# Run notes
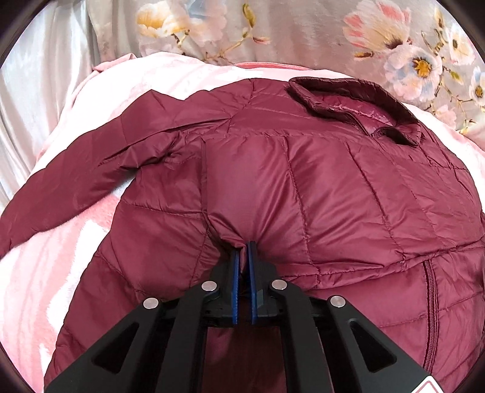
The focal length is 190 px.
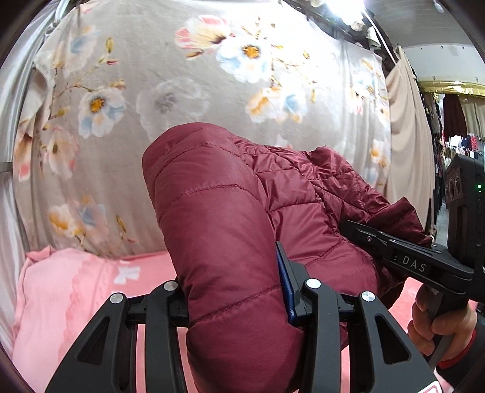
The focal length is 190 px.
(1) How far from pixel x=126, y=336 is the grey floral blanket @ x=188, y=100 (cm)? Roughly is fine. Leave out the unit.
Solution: 56
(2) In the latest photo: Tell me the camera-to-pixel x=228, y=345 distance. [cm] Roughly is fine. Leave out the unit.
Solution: 6
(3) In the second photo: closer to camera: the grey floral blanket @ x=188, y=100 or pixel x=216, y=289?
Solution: pixel x=216, y=289
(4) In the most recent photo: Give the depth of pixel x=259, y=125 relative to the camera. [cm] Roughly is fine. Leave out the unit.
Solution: 61
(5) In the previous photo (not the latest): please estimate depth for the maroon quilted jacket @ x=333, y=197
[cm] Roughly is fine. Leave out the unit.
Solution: 12
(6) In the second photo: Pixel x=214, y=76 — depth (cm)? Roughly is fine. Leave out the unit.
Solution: 48
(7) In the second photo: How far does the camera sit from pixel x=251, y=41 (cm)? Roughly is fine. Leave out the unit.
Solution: 48
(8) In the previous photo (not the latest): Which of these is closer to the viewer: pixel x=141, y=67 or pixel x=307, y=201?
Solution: pixel x=307, y=201
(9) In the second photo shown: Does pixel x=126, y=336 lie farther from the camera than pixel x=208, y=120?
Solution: No
